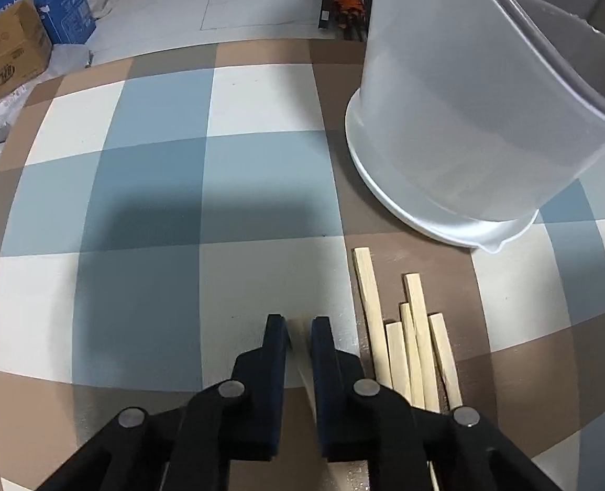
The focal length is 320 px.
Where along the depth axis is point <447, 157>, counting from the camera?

roughly 0.096m

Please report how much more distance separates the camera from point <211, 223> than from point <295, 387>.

roughly 0.023m

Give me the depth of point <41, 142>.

roughly 0.150m

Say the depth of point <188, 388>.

roughly 0.112m

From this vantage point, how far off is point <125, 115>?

roughly 0.161m

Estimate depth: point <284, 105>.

roughly 0.169m

